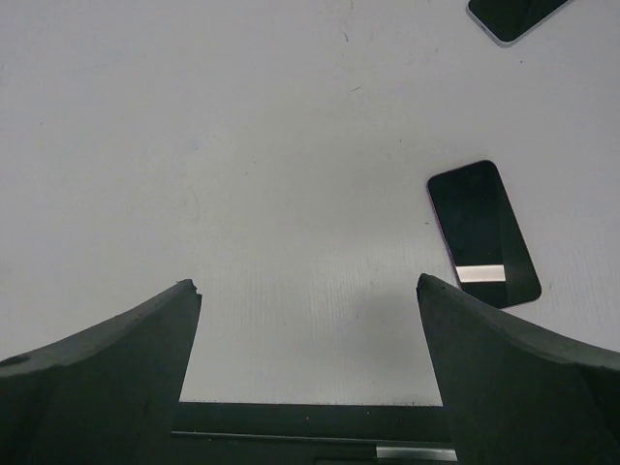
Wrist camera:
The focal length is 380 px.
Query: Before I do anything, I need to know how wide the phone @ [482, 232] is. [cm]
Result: 7.2 cm.
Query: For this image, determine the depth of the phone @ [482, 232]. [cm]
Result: 37.4 cm.
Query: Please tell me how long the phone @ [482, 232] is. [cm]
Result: 14.5 cm.
